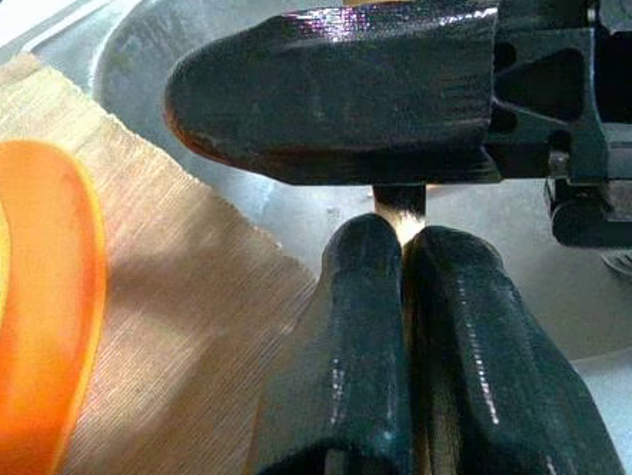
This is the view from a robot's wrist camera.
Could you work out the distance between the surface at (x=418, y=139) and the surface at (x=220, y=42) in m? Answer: 0.040
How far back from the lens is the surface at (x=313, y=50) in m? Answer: 0.092
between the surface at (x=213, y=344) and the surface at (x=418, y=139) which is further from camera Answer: surface at (x=213, y=344)
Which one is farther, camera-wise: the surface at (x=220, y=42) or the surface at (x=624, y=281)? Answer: surface at (x=624, y=281)
